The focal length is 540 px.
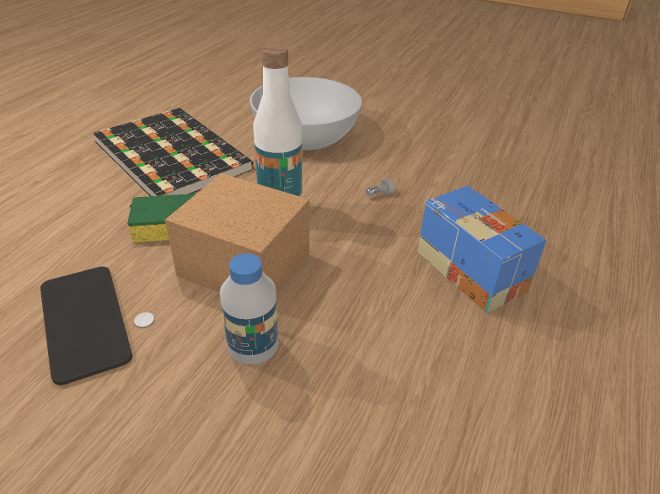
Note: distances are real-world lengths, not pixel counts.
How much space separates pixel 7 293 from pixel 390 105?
0.717m

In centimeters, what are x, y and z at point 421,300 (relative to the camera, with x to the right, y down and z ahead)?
(10.8, 6.3, 63.8)

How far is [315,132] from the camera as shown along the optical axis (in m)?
0.829

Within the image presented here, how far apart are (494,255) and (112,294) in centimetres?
42.8

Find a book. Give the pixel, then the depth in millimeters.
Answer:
(171, 153), 849 millimeters

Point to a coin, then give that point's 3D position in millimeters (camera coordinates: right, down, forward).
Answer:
[144, 320], at (-204, 81, 600)

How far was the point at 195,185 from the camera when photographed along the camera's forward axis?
793 millimetres

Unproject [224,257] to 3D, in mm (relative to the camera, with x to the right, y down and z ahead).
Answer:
(-115, 12, 597)

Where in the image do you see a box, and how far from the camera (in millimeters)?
[480,247], 598 millimeters

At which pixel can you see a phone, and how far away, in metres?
(83, 326), 0.583 metres

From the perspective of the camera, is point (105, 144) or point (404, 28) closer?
point (105, 144)

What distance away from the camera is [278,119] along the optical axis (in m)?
0.644

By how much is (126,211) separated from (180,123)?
0.237m

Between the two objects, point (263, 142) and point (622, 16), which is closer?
point (263, 142)

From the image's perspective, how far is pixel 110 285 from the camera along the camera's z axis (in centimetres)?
63.1

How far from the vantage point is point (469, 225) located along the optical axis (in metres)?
0.617

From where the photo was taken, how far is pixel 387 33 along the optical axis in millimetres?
1362

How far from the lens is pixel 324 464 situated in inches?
18.85

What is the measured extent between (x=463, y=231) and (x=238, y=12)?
1116 mm

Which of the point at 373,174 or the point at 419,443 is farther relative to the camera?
the point at 373,174

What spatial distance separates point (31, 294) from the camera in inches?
24.72
